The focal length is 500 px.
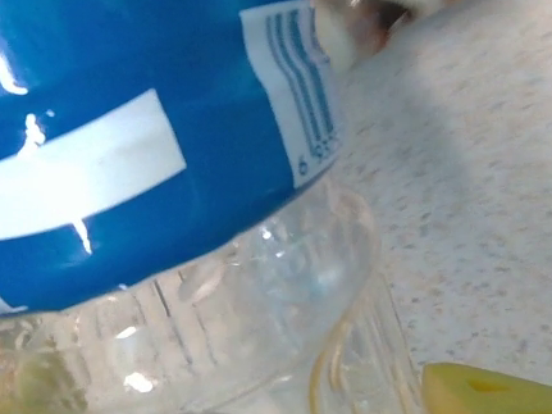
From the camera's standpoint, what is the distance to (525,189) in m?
0.26

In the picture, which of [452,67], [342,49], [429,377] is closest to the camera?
[429,377]

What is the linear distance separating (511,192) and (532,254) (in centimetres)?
3.4

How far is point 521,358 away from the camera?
0.844 feet

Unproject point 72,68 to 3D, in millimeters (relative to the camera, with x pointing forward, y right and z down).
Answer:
(53, -22, -15)

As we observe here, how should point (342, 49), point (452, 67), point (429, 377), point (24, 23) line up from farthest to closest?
point (452, 67) → point (342, 49) → point (429, 377) → point (24, 23)

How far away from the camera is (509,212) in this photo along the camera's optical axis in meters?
0.26

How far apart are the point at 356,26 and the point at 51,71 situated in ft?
0.50

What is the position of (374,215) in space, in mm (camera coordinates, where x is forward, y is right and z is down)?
(226, 44, 4)

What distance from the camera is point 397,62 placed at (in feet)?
0.76

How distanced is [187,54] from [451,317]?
21.7 centimetres

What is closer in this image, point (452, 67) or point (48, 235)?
point (48, 235)

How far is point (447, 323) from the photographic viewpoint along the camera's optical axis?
0.790ft

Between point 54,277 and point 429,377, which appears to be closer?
point 54,277

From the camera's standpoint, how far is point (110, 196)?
0.06m

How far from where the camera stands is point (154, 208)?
0.186ft

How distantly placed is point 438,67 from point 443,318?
0.12m

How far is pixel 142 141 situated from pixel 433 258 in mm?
205

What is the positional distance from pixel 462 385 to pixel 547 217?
21.7cm

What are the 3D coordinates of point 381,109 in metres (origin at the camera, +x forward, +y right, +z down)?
(0.228, 0.047, -0.044)

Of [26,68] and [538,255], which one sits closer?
[26,68]

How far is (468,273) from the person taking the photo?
24.5 centimetres

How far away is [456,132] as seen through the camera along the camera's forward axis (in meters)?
0.24
